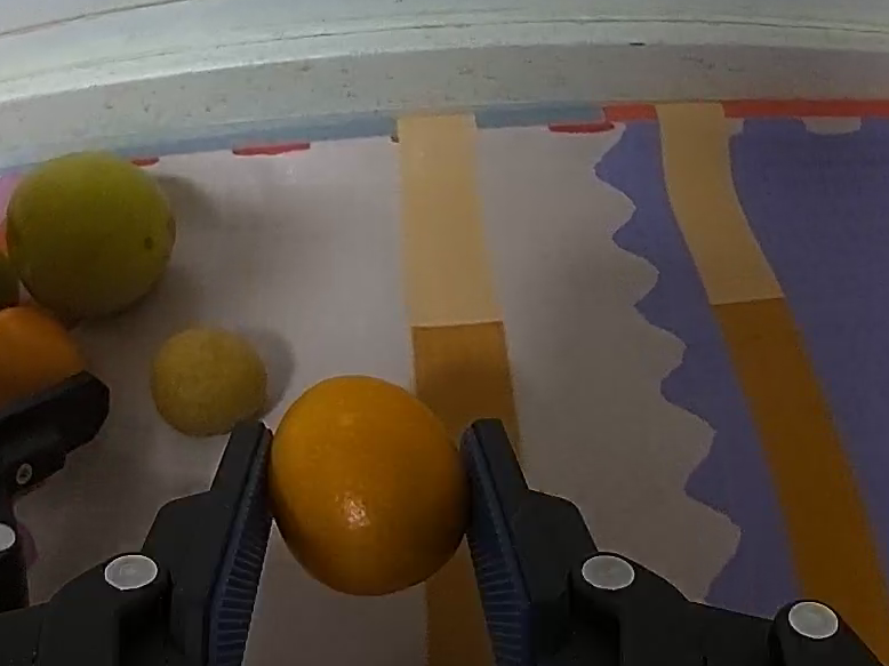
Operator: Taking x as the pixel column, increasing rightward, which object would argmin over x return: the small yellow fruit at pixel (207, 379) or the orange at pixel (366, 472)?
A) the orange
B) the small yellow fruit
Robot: B
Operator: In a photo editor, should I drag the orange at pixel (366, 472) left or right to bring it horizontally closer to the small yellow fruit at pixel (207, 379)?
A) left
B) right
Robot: A
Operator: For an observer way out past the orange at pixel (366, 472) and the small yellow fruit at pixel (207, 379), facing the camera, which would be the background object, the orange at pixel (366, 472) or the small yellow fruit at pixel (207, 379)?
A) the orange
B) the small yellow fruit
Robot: A
